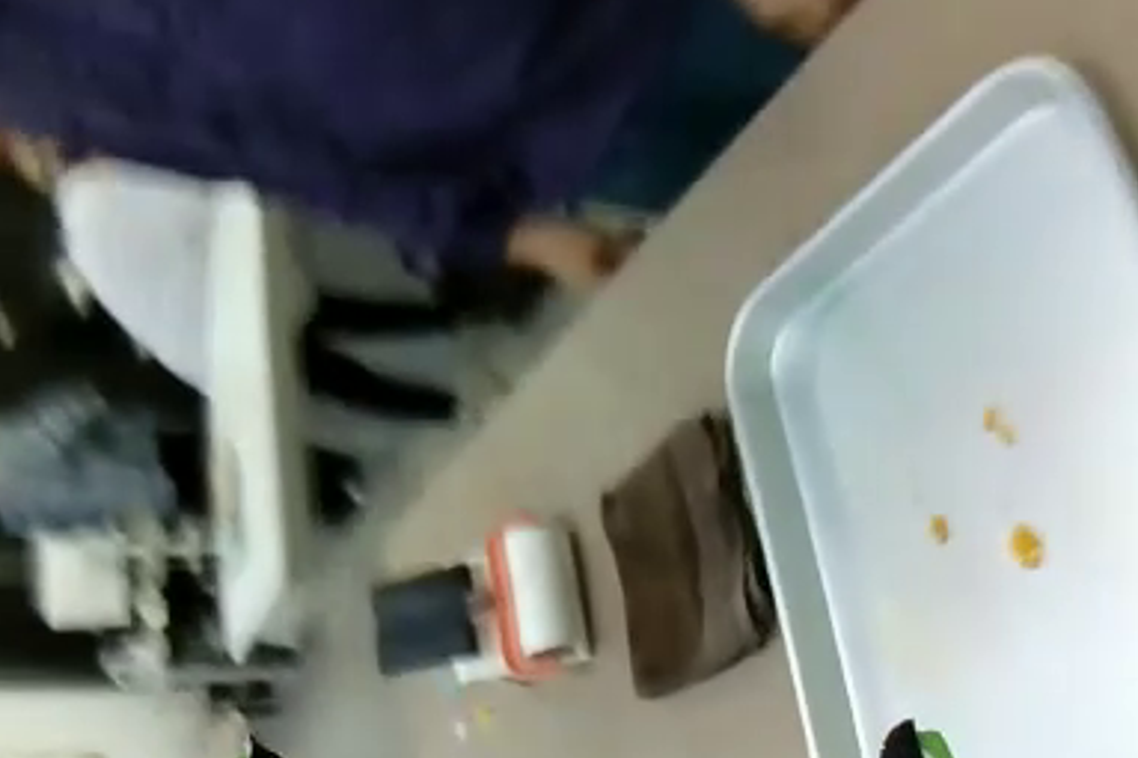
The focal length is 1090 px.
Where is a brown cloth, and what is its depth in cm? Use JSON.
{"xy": [699, 604], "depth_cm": 71.9}
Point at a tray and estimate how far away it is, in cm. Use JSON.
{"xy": [1002, 491], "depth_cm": 50.4}
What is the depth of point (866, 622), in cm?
58.9
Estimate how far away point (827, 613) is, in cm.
61.4
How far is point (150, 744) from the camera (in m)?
5.805
